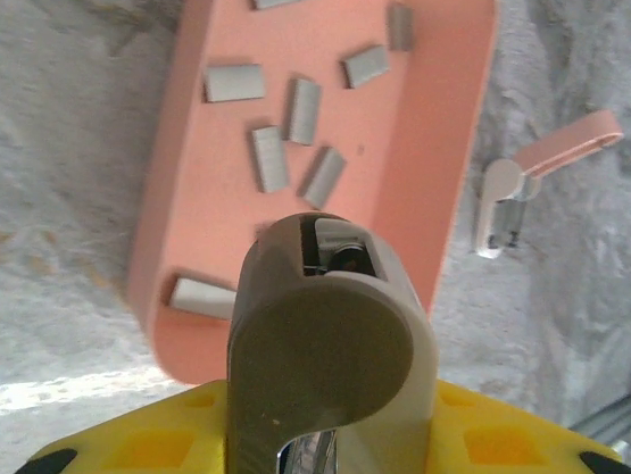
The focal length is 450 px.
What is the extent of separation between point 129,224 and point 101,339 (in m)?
0.04

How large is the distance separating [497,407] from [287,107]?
14.6 centimetres

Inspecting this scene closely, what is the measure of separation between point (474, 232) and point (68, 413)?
0.819 feet

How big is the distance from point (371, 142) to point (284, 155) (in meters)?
0.06

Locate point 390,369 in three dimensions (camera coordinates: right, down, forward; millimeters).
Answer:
(10, 19, 62)

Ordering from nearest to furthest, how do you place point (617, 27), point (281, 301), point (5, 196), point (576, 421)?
1. point (281, 301)
2. point (5, 196)
3. point (617, 27)
4. point (576, 421)

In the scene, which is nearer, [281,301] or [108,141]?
[281,301]

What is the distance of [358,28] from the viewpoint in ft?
0.67

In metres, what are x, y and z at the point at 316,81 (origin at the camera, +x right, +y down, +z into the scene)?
(0.001, -0.068, 0.194)

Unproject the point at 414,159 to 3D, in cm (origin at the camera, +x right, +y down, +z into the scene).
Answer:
(4.9, -3.8, 21.9)

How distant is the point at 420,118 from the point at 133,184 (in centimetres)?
13.7

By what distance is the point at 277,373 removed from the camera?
2.35 inches

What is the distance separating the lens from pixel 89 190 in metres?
0.15

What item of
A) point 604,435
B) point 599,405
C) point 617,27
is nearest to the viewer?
point 617,27

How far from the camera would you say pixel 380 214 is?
0.23m

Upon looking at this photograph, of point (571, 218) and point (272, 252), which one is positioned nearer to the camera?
point (272, 252)

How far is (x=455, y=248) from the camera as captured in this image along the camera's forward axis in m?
0.29

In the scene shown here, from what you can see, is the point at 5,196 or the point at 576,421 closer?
the point at 5,196

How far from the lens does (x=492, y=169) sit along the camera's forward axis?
0.29 m

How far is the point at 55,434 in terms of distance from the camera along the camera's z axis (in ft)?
0.50

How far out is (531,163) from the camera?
270 mm

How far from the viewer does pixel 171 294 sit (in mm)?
167

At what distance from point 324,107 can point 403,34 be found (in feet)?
0.20
